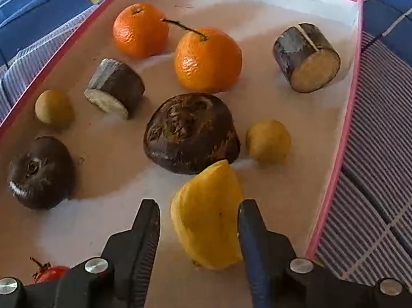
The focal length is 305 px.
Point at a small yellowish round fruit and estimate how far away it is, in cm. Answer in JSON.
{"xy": [267, 142], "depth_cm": 15.4}
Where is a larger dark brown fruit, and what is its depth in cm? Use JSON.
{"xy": [190, 132], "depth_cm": 15.0}
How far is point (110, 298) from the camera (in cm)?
6.8
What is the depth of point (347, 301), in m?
0.06
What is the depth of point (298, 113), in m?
0.18
